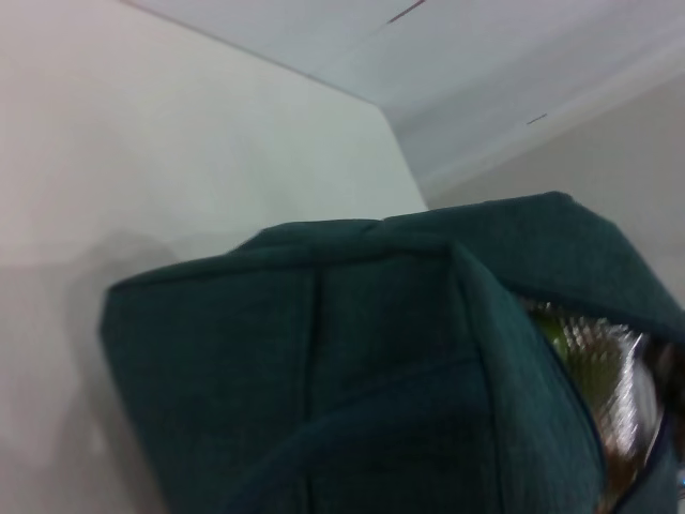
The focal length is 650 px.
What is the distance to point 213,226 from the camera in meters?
0.41

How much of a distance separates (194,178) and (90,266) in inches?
4.77

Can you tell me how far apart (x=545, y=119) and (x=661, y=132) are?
12.31 inches

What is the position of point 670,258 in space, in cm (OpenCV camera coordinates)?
(73.1, -0.3, 143.9)

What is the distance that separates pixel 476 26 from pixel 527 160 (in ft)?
2.63

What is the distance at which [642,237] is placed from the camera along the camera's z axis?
4.715ft

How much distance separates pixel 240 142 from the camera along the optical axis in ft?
1.60

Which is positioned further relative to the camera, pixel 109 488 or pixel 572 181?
pixel 572 181

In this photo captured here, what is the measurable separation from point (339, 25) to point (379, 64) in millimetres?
129

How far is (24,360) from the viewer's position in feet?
0.85

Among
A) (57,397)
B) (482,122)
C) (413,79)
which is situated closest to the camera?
(57,397)

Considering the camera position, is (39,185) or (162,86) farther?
(162,86)

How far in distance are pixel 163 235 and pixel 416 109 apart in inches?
23.88

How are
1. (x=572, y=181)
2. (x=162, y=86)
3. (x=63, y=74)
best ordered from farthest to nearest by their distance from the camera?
1. (x=572, y=181)
2. (x=162, y=86)
3. (x=63, y=74)

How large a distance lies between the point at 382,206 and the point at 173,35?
29.7 cm

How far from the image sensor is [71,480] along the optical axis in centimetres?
25.6

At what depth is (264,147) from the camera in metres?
0.52

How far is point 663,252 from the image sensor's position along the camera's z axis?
1.44 meters

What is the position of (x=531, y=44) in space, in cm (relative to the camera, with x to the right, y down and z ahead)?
(24.6, -27.2, 82.8)

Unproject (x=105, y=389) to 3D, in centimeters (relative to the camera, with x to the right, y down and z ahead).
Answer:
(-10.1, 5.7, 28.7)

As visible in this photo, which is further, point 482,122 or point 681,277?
point 681,277

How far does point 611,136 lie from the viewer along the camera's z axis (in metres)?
1.40

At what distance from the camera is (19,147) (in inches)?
12.01
